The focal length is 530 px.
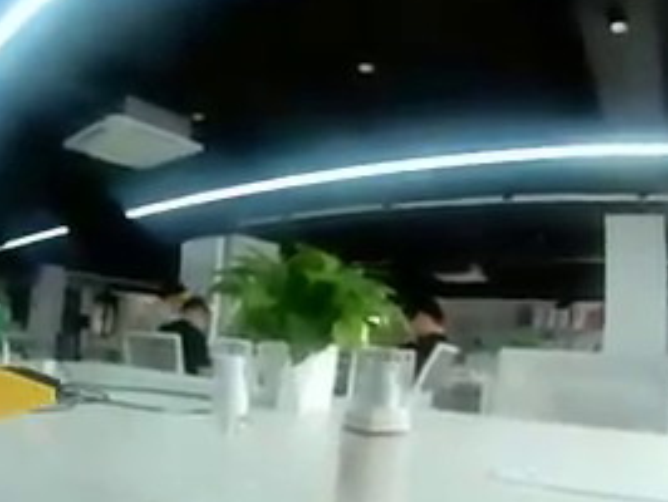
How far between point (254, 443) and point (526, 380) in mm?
799

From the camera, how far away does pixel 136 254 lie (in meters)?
5.505

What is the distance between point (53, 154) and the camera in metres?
4.247

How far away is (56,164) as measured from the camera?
4.390 meters

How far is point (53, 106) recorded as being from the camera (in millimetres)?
3592

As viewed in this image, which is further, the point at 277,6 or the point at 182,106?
the point at 182,106

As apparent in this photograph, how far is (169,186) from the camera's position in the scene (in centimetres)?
495.3

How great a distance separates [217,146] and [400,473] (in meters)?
4.300

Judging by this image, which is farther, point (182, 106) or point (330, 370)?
point (182, 106)

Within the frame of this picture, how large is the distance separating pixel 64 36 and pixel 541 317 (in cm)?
513.0

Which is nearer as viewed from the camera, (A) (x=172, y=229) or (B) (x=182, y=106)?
(B) (x=182, y=106)

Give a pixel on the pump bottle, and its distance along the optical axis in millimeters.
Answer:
(372, 465), 239 millimeters

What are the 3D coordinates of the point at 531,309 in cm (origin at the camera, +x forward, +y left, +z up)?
(551.9, -215.7, -58.2)

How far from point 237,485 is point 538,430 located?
71.8cm

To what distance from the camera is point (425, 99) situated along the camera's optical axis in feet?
11.729

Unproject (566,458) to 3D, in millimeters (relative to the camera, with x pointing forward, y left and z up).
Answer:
(632, -321, -265)

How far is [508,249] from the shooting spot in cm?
588.6

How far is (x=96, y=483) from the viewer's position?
35.7 cm
